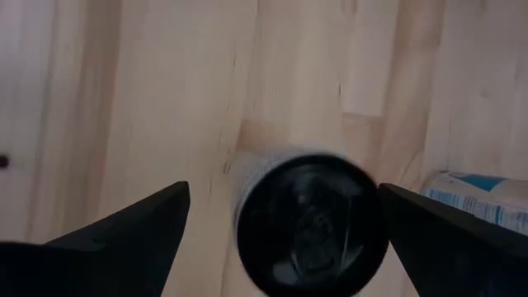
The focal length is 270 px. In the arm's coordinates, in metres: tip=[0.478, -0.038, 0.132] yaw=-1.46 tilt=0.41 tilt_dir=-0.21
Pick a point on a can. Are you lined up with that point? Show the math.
Can: pixel (309, 218)
Where the gripper would land: (290, 197)
Offset right in the image: about 0.005 m
Offset up in the image: about -0.007 m
Image right, in the arm's axes = (cos(yaw), sin(yaw)) = (cos(-1.46), sin(-1.46)) = (0.111, -0.994)
Image up, in the arm's axes = (-sin(yaw), cos(yaw)) = (0.994, 0.111)
Move = offset right * image right + offset up * image up = 0.005 * (0.111, -0.994) + (-0.007) * (0.994, 0.111) = (-0.006, -0.006) m
Target = tip + move = (0.478, -0.038) + (-0.006, -0.006) = (0.472, -0.044) m
Distance to move = sqrt((-0.006)^2 + (-0.006)^2) = 0.008 m
Lined up (within 0.02 m)? 0.008 < 0.02, so yes
